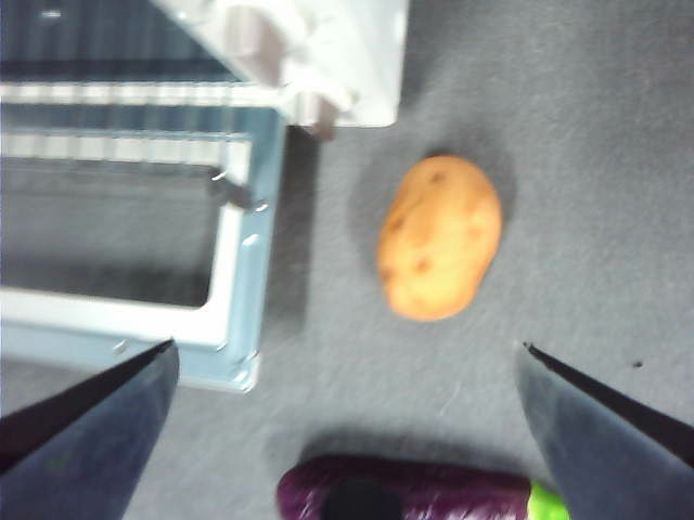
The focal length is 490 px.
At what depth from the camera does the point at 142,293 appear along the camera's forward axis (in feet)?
1.155

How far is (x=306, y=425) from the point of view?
323 mm

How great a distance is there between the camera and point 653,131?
286mm

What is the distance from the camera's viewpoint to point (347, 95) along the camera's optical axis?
0.795 feet

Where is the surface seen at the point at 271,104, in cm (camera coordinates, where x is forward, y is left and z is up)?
(28.6, 4.9, 9.0)

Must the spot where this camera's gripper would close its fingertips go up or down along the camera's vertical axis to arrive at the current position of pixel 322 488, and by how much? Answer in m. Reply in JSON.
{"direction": "down", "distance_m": 0.106}

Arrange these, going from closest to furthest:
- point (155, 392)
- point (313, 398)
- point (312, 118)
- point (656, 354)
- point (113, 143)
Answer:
point (155, 392) → point (312, 118) → point (656, 354) → point (313, 398) → point (113, 143)

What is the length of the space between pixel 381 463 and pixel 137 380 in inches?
8.94

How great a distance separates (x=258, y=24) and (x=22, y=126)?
10.99 inches

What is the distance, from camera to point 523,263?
30.0 centimetres

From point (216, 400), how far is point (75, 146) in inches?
8.26

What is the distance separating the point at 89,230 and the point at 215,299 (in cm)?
14.0

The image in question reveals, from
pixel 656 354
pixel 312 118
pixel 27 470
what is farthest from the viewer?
pixel 656 354

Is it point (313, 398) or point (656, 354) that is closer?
point (656, 354)

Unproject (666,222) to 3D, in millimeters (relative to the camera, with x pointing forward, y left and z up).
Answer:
(284, -179, 21)

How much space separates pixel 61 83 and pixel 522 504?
373 millimetres

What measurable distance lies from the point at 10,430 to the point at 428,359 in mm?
253

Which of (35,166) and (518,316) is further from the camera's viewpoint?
(35,166)

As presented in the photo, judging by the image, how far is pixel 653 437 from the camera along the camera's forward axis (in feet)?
0.279

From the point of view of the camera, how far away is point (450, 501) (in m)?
0.270

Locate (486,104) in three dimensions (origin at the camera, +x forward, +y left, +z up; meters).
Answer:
(0.307, -0.082, 0.097)

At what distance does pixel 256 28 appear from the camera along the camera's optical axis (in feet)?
0.540

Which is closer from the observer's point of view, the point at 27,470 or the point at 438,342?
the point at 27,470

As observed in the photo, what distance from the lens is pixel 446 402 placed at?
30.5 cm

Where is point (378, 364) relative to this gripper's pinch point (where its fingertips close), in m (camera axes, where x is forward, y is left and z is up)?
(0.181, -0.015, -0.043)

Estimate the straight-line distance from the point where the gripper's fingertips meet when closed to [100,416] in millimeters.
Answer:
64

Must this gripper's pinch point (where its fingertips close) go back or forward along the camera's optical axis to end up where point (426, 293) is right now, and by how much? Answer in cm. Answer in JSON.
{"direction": "forward", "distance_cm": 12.7}
